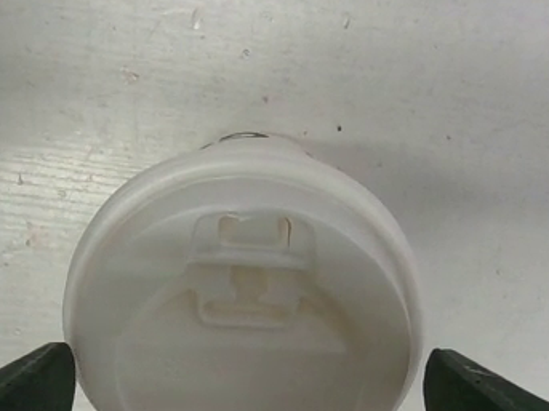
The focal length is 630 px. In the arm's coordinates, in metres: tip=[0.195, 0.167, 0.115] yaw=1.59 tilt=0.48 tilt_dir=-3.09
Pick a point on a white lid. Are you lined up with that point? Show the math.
White lid: at (242, 323)
Going straight down, the gripper lands at: (246, 361)
Error right in the picture: about -0.001 m
Error up in the picture: about 0.012 m
Picture right, in the arm's axes = (cos(yaw), sin(yaw)) = (cos(1.59), sin(1.59)) = (-0.019, 1.000)
Picture up, in the arm's axes = (-sin(yaw), cos(yaw)) = (-1.000, -0.019)
Move = error right * picture right + error up * picture up = -0.001 * (-0.019, 1.000) + 0.012 * (-1.000, -0.019) = (-0.012, -0.001) m
Target = tip + move = (0.195, 0.167) + (-0.012, -0.001) = (0.183, 0.166) m
Length of the move = sqrt((-0.012)^2 + (-0.001)^2) = 0.012 m
Lined up (within 0.02 m)? 0.012 < 0.02, so yes
